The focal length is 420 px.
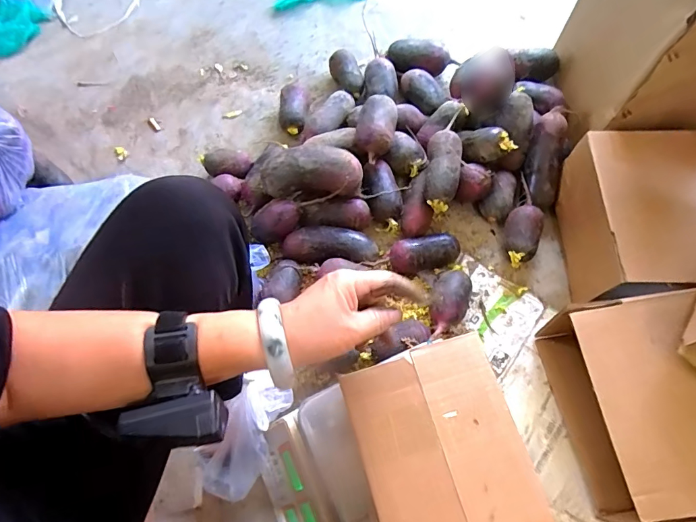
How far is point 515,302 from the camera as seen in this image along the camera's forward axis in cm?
70.9

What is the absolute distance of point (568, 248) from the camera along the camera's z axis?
2.387 ft

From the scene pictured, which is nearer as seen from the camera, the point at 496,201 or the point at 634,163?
the point at 634,163

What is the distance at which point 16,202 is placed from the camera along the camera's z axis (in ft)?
2.105

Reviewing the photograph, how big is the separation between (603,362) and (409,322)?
0.269 meters

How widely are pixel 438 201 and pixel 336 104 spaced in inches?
11.93

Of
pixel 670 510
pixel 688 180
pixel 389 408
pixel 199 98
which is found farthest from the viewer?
pixel 199 98

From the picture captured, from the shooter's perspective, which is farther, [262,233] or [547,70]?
[547,70]

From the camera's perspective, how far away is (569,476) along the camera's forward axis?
1.999 feet

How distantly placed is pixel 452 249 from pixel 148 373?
20.70 inches

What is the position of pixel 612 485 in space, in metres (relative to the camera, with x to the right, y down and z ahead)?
(0.369, 0.313, 0.585)

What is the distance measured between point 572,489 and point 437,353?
38.6 cm

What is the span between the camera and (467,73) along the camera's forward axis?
762 millimetres

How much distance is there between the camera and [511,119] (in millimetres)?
748

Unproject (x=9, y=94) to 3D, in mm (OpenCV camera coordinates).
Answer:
(-839, -412, 1040)

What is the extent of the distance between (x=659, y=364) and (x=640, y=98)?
383 millimetres

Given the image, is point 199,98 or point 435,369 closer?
point 435,369

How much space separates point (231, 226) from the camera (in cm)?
39.0

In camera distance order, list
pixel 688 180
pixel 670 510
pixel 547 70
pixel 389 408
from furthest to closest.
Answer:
pixel 547 70 > pixel 688 180 > pixel 670 510 > pixel 389 408

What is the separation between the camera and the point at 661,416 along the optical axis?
20.45 inches

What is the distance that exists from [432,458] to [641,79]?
1.949 ft

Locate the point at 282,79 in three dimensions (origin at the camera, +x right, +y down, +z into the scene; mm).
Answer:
(-149, -412, 950)

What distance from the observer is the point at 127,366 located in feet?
0.959
